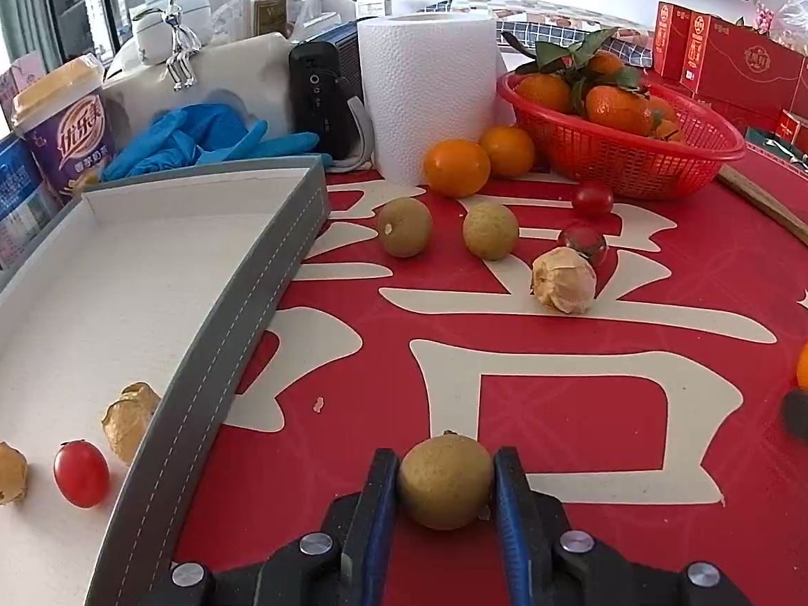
Q1. Versus the small brown-green fruit at (x=444, y=472), is the white tray at (x=119, y=287) further right or further left in the image?
1: left
2: right
A1. 1

Q2. In this photo, which way must the paper towel roll at (x=428, y=67) travel vertically to reach the white tray at (x=119, y=287): up or down?
1: down
2: up
A2. 1

Q3. Someone wants to drag the white tray at (x=119, y=287) to the paper towel roll at (x=428, y=67). Do they drag it right or left in the picture?
1: right
2: left
A3. 1

